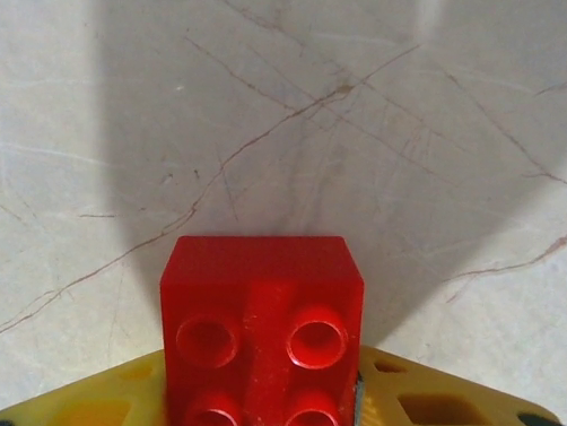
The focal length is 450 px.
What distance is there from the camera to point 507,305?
0.096 meters

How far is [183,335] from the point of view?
0.070m

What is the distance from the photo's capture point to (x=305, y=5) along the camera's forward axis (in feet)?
0.245

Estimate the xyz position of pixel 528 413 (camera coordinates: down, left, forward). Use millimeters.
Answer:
(29, -35, 66)

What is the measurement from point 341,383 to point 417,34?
6.1 centimetres

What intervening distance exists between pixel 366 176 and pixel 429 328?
3.7 centimetres

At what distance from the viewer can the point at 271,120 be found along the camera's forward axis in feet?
0.264

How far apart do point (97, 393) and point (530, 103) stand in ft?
0.297

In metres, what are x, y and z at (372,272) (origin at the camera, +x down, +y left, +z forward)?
(0.012, -0.018, 0.091)

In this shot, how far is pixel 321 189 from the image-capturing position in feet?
0.279

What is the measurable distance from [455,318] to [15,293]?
9.2cm

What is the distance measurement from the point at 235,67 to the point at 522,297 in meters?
0.075

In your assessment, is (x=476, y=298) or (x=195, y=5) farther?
(x=476, y=298)

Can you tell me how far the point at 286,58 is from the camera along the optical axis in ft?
0.253

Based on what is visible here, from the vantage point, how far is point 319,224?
87 mm

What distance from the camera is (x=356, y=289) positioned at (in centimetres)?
7.1

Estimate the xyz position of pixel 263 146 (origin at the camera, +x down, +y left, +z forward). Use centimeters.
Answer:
(-1.2, 0.4, 8.2)

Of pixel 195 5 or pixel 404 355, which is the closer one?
pixel 195 5

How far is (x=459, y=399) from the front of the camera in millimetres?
71

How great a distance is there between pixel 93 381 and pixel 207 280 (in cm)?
2.7

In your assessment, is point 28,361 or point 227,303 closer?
point 227,303
